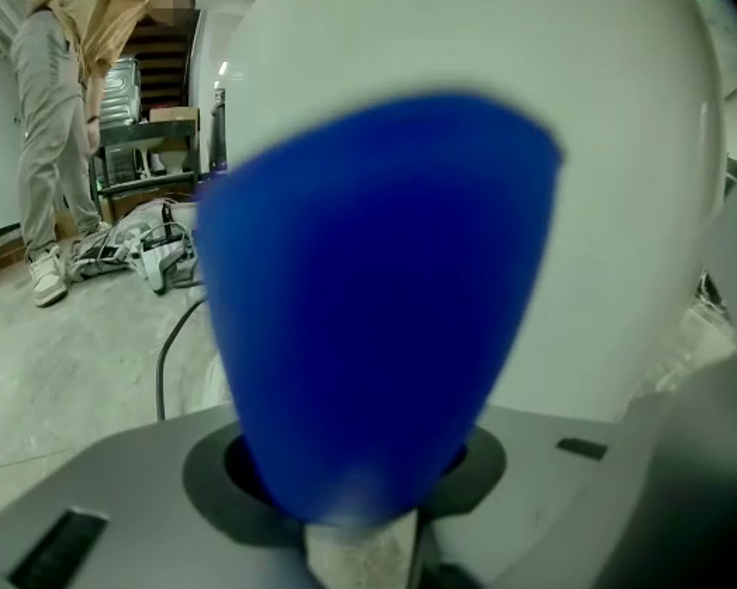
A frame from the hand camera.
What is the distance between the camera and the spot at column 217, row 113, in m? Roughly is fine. Estimated at 1.74 m.
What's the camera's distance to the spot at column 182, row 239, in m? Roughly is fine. It's about 0.34 m away.
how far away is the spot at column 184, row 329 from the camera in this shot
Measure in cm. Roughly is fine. Maybe 24 cm.
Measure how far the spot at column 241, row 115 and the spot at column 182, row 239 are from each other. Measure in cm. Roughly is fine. About 28 cm, straight-line.
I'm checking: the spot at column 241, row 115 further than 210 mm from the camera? yes
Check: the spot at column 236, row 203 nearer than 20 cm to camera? yes
